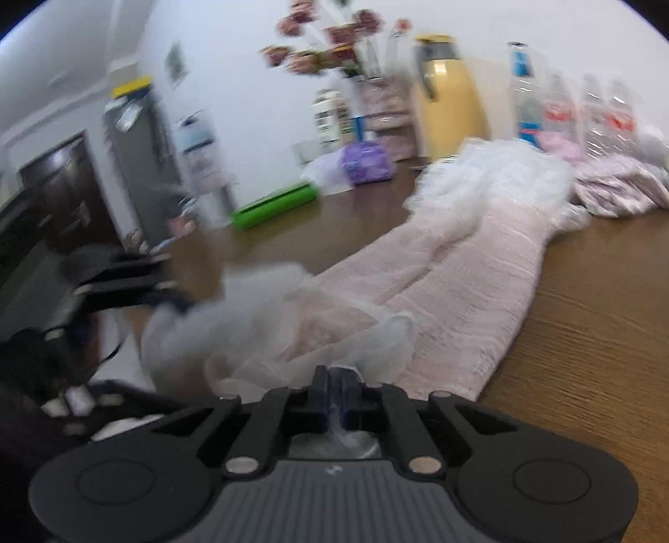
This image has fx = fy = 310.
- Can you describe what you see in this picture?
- A black gripper is at a brown wooden table with a long pale pink and white fabric item on it, and there are bottles, a yellow jug and a vase of flowers near the wall.
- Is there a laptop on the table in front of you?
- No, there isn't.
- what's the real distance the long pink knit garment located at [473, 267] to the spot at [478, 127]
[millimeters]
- 545 millimetres
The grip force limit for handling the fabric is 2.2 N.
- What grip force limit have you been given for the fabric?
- 2.2 N
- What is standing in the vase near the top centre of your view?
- Dusty pink flowers
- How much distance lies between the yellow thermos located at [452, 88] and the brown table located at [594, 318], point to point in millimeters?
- 577 millimetres
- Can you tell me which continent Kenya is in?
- Kenya is in Africa.
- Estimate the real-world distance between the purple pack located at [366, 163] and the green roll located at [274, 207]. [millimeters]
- 197 millimetres
